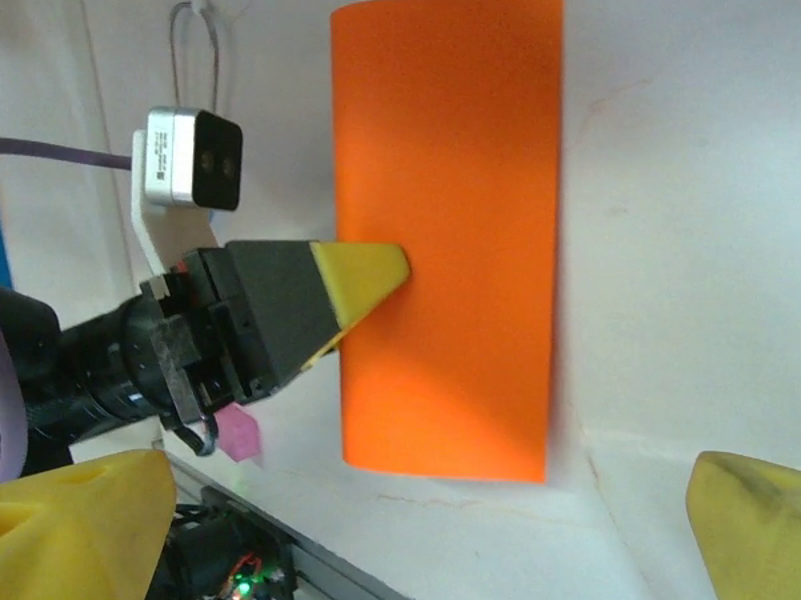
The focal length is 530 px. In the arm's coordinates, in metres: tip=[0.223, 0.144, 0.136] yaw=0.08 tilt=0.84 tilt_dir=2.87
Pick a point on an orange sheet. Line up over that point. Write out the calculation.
Orange sheet: at (445, 82)
Where the gripper would land: (699, 336)
Offset right in the picture ≈ -0.094 m
Offset up in the picture ≈ 0.091 m
Picture right, in the arm's axes = (cos(yaw), sin(yaw)) = (cos(0.08), sin(0.08)) = (0.997, 0.080)
Picture up, in the arm's axes = (-sin(yaw), cos(yaw)) = (-0.080, 0.997)
Move = offset right × picture right + offset up × picture up = -0.094 × (0.997, 0.080) + 0.091 × (-0.080, 0.997) = (-0.101, 0.083) m
Target = tip + move = (0.223, 0.144) + (-0.101, 0.083) = (0.122, 0.227) m
Length of the move = √((-0.101)² + 0.083²) = 0.131 m
Already lined up (within 0.02 m)? 0.131 ≥ 0.02, so no
